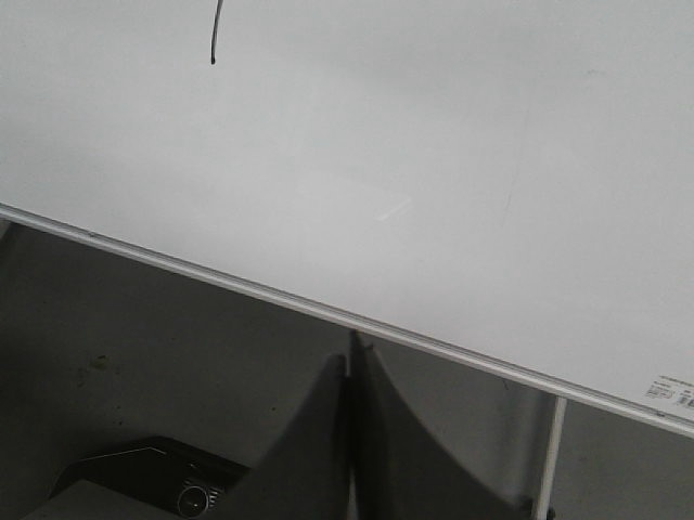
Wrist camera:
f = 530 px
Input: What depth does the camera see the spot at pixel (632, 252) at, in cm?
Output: about 36.8 centimetres
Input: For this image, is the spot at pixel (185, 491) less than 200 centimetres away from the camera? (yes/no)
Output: yes
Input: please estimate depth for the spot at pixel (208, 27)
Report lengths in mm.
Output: about 370 millimetres
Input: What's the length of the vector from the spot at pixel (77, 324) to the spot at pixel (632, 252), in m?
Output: about 1.177 metres
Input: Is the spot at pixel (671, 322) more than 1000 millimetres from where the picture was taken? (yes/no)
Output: no
